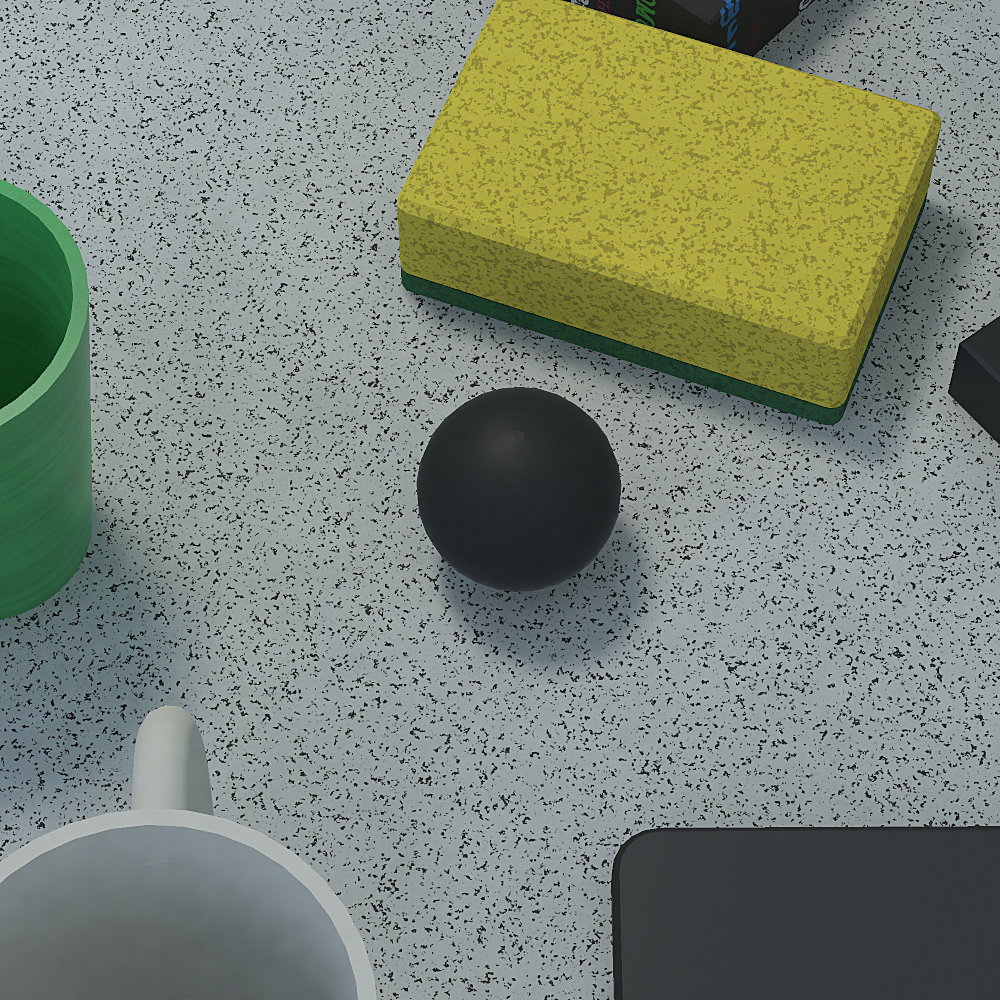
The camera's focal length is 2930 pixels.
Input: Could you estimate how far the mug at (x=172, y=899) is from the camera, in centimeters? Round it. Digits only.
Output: 52
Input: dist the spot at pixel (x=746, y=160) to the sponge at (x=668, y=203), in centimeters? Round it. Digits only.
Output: 2
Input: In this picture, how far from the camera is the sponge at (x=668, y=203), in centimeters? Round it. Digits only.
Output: 64
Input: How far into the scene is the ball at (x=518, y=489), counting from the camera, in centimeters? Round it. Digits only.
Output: 59
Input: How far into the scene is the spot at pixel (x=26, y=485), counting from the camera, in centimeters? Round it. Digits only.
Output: 57
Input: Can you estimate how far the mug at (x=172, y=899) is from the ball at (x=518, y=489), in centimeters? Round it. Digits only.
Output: 12
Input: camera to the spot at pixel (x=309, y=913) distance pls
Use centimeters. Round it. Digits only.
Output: 49
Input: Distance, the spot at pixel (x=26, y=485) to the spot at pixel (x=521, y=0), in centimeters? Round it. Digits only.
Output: 17
